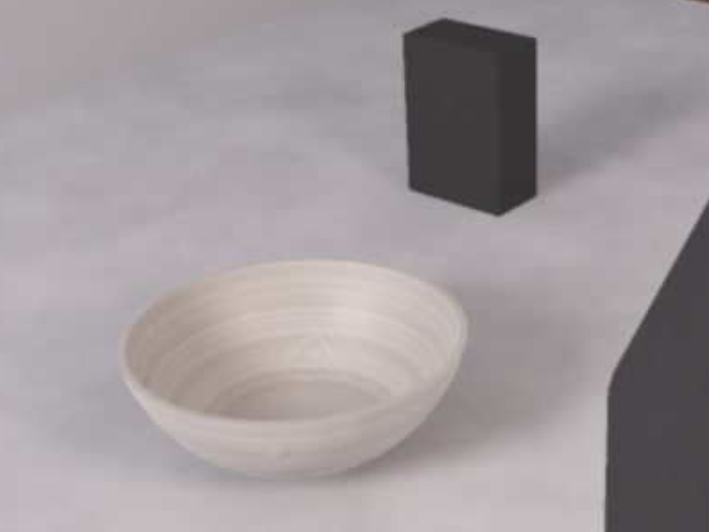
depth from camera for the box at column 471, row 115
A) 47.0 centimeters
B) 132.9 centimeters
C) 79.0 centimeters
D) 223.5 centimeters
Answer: C
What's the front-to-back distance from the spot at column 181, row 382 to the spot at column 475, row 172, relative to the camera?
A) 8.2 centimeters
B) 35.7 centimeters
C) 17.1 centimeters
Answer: C
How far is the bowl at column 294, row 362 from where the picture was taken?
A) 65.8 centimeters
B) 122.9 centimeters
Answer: A
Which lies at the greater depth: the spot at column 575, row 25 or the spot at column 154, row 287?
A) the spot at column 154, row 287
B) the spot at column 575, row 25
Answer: B
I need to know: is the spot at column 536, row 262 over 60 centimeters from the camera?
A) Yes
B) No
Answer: A
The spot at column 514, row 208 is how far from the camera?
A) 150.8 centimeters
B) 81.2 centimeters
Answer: B
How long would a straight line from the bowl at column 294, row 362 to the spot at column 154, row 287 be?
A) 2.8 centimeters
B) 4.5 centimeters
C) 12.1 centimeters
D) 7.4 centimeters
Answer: C
